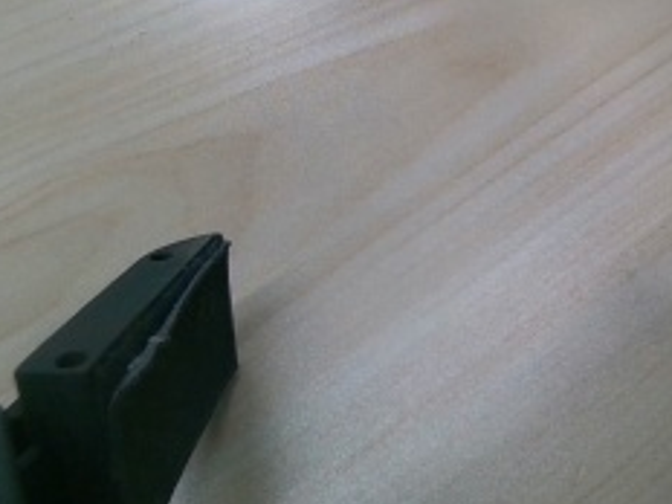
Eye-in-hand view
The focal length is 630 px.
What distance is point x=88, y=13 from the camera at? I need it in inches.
Somewhere near 5.8 in.
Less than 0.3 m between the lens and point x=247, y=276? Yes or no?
yes
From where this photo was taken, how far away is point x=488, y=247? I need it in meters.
Maybe 0.112 m.
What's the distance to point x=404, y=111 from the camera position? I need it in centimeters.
Maybe 12.8 cm.
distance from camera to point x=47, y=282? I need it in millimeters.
Its depth is about 117 mm.
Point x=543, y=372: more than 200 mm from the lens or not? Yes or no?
no
